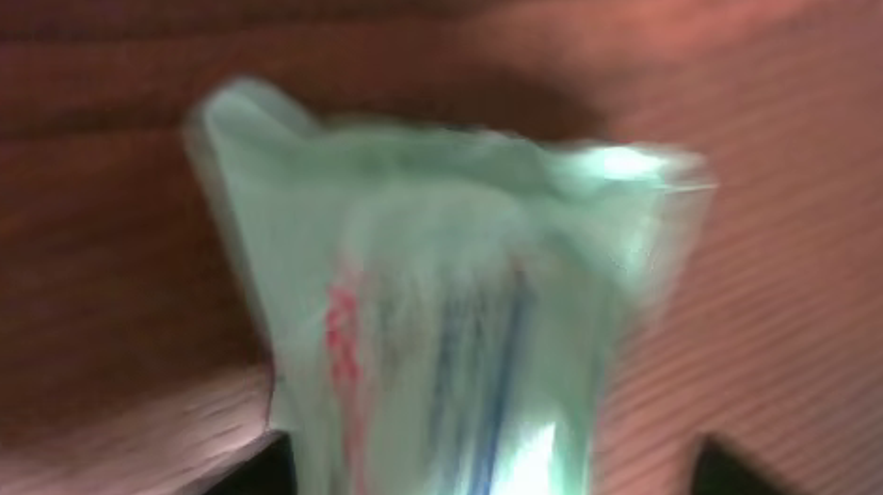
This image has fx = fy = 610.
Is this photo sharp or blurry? The photo is blurry, with no fine detail in focus.
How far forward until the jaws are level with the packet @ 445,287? 3.1 centimetres.
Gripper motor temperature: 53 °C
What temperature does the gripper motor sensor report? The gripper motor sensor reports 53 °C.
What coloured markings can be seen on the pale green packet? Red and blue markings
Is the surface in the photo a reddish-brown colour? Yes, the surface is reddish-brown.
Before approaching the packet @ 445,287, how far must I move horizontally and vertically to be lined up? 0.7 centimetres left, then 1.4 centimetres up.
